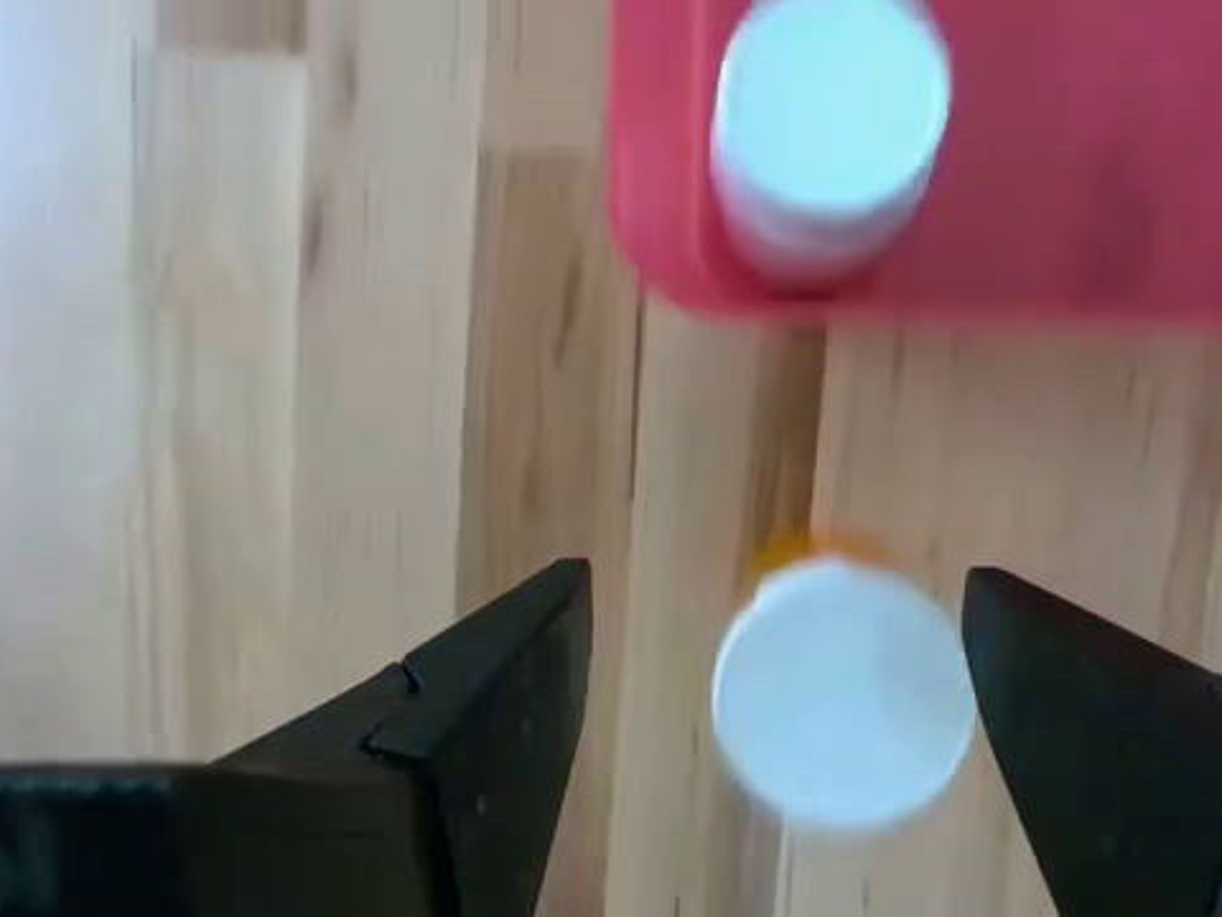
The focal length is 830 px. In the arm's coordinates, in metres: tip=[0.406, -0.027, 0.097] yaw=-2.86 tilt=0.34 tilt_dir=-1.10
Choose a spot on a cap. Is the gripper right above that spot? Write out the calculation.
Cap: pixel (843, 694)
Where the gripper would land: (788, 570)
Gap right in the picture ≈ 0.009 m
Gap up in the picture ≈ -0.021 m
Picture right, in the arm's axes = (cos(yaw), sin(yaw)) = (cos(-2.86), sin(-2.86)) = (-0.961, -0.278)
Picture up, in the arm's axes = (-sin(yaw), cos(yaw)) = (0.278, -0.961)
Move = gap right * picture right + gap up * picture up = 0.009 * (-0.961, -0.278) + (-0.021) * (0.278, -0.961) = (-0.014, 0.018) m
Target = tip + move = (0.406, -0.027) + (-0.014, 0.018) = (0.392, -0.009) m
Length of the move = sqrt((-0.014)^2 + 0.018^2) = 0.023 m
Lined up (within 0.02 m)? 0.023 >= 0.02, so no
